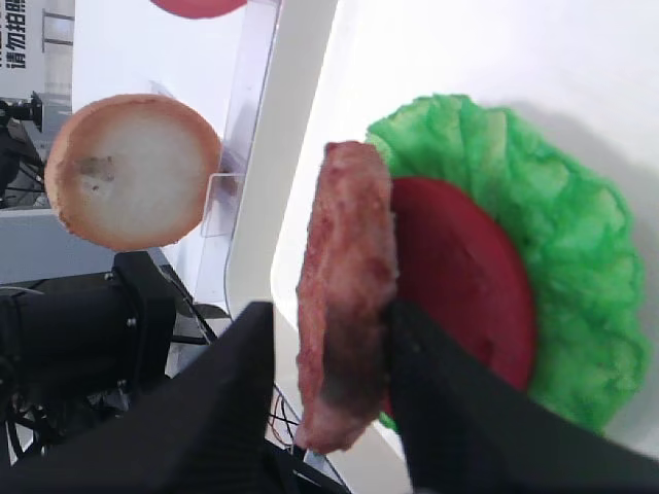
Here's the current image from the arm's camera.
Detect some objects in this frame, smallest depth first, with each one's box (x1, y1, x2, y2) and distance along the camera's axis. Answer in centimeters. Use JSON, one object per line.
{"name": "green lettuce leaf", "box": [368, 96, 651, 432], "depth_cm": 13.1}
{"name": "red round object", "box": [391, 177, 536, 390], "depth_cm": 14.8}

